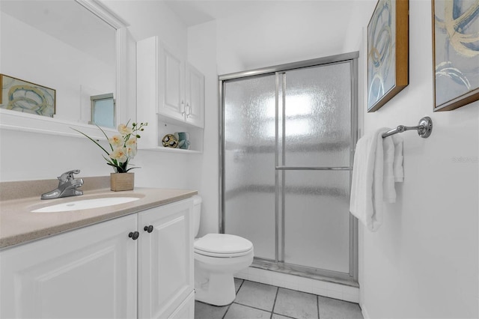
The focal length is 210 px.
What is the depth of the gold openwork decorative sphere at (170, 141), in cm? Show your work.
Opposite edges: (161, 141), (178, 141)
True size ≈ 14.8 cm
Size in the image = 178 - 161 = 17 px
Depth = focal length · true size / size in the image = 210 · 14.8 / 17 = 182.8 cm
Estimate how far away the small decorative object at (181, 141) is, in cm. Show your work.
Opposite edges: (182, 131), (182, 149)
True size ≈ 16.3 cm
Size in the image = 149 - 131 = 18 px
Depth = focal length · true size / size in the image = 210 · 16.3 / 18 = 190.2 cm
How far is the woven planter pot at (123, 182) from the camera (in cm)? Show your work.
Opposite edges: (110, 182), (134, 182)
True size ≈ 14.8 cm
Size in the image = 134 - 110 = 24 px
Depth = focal length · true size / size in the image = 210 · 14.8 / 24 = 129.5 cm
